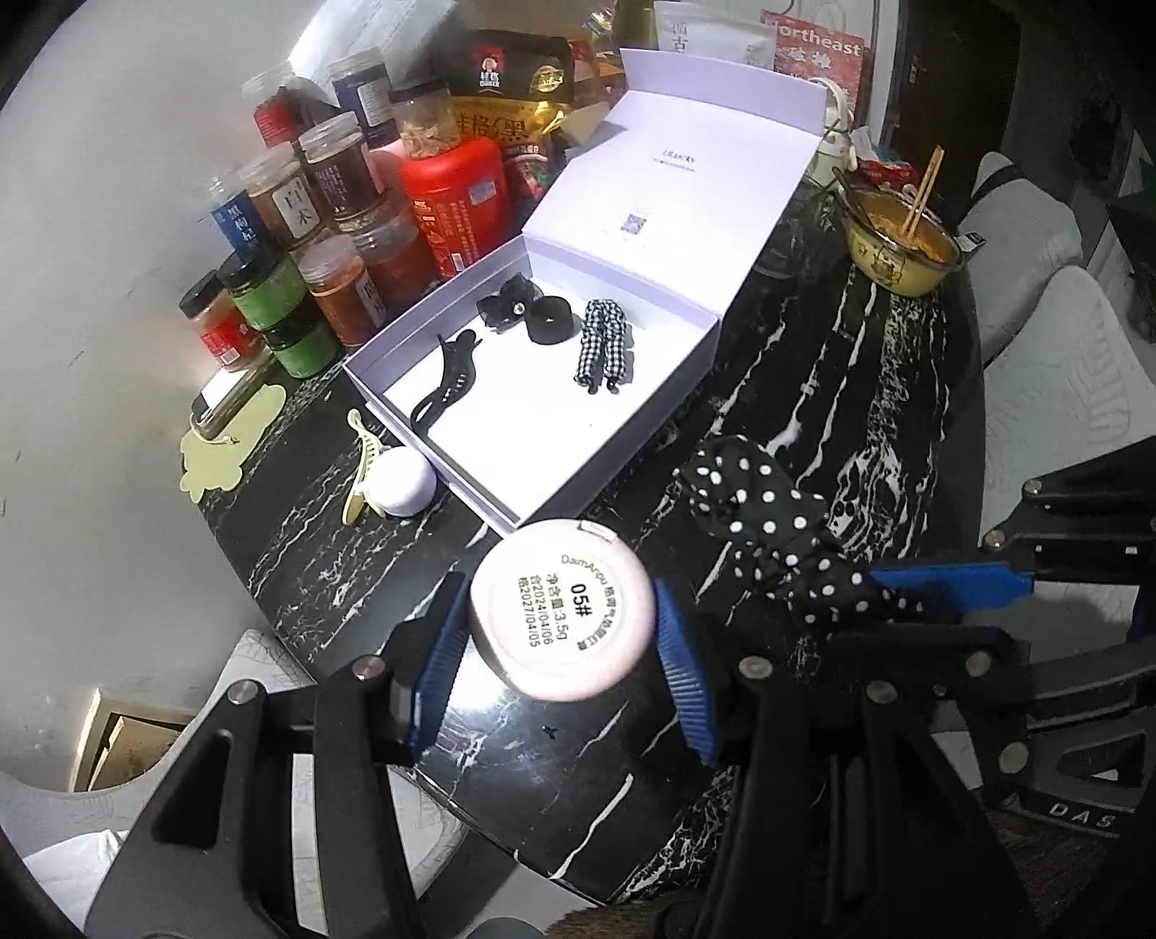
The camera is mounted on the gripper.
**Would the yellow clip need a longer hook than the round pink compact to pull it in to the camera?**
Yes

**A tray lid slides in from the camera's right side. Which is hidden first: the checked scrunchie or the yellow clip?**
The checked scrunchie

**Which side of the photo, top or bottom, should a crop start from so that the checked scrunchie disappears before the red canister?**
Bottom

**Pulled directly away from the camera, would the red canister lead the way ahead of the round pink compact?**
Yes

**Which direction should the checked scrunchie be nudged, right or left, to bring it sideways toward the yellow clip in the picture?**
Left

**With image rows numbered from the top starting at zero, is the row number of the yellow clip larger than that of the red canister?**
Yes

